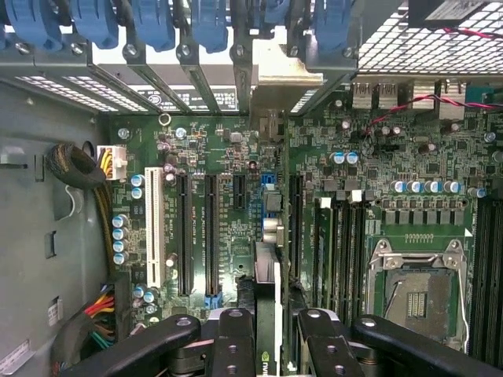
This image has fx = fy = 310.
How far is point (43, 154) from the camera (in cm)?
16.4
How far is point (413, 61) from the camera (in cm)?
16.9
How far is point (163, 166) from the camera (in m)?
0.23
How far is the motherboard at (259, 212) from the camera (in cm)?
23.4
